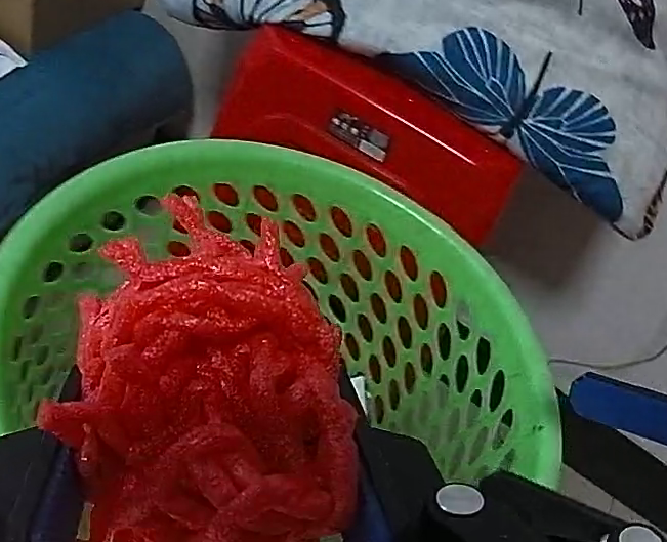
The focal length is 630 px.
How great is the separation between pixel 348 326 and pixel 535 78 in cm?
27.7

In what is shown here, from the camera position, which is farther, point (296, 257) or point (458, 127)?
point (458, 127)

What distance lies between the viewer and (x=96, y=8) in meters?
0.848

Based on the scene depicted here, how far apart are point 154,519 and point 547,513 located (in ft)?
0.188

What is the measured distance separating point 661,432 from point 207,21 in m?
0.581

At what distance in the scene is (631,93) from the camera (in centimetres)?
51.7

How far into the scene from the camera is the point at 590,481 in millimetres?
1106

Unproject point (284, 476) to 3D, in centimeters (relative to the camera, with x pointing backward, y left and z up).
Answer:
(-8.7, 0.6, -3.0)

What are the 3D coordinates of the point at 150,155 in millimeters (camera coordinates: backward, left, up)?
(-313, 94, 60)

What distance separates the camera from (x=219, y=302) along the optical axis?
9.9 cm

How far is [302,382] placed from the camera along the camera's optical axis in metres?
0.097

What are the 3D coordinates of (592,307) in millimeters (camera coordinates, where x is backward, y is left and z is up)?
(-908, -399, -60)

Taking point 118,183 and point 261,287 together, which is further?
point 118,183

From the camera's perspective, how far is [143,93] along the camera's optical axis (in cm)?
87.1

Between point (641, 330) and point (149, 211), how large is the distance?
0.814m

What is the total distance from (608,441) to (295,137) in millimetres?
835

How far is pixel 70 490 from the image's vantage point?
8.1 centimetres

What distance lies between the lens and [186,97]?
98.8 cm

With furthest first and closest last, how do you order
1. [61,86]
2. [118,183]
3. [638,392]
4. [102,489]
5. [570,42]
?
1. [61,86]
2. [570,42]
3. [118,183]
4. [638,392]
5. [102,489]

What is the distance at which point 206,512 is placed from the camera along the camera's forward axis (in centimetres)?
8.7

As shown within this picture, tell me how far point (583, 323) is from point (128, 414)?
0.945 meters

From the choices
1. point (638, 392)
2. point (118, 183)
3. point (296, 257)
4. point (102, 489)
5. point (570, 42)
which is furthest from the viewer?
point (570, 42)
